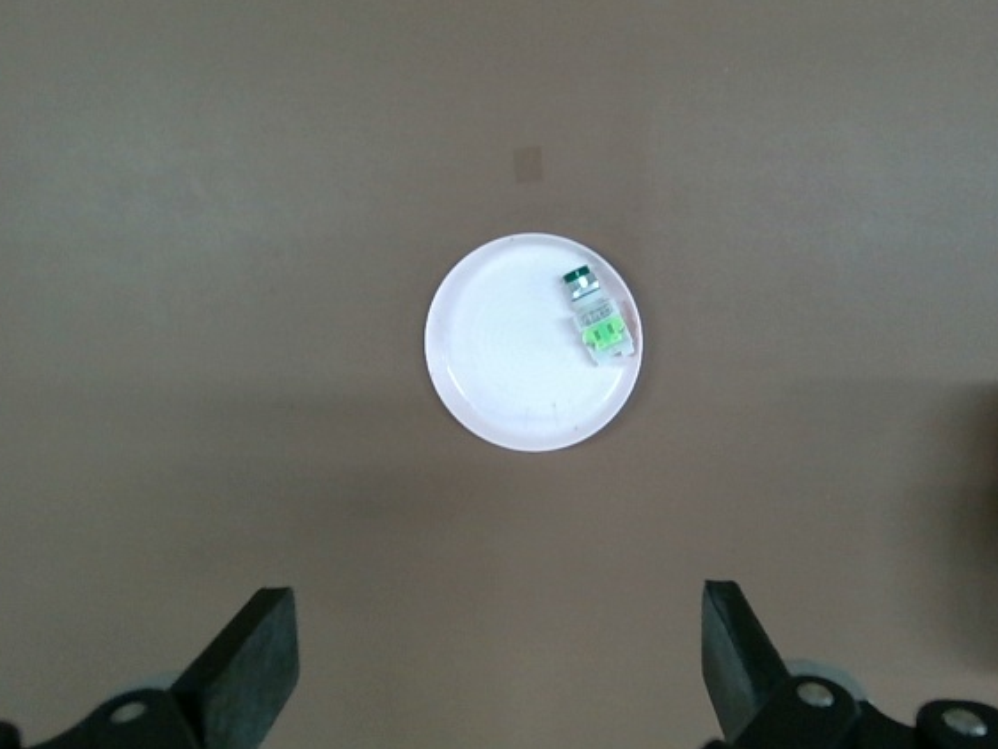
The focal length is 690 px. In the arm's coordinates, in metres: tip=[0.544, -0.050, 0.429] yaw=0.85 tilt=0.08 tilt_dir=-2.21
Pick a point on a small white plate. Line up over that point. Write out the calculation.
Small white plate: at (515, 375)
Going straight down, the gripper lands at: (575, 361)
Error right in the image ≈ -0.052 m
Error up in the image ≈ -0.011 m
Image right, in the arm's axes = (cos(yaw), sin(yaw)) = (cos(0.85), sin(0.85)) = (0.660, 0.751)
Image up, in the arm's axes = (-sin(yaw), cos(yaw)) = (-0.751, 0.660)
Move = error right · image right + error up · image up = -0.052 · (0.660, 0.751) + (-0.011) · (-0.751, 0.660) = (-0.026, -0.046) m
New position = tip + move = (0.544, -0.050) + (-0.026, -0.046) = (0.518, -0.096) m
Length of the move = √((-0.026)² + (-0.046)²) = 0.053 m
Lined up already (within 0.02 m)? 0.053 ≥ 0.02, so no
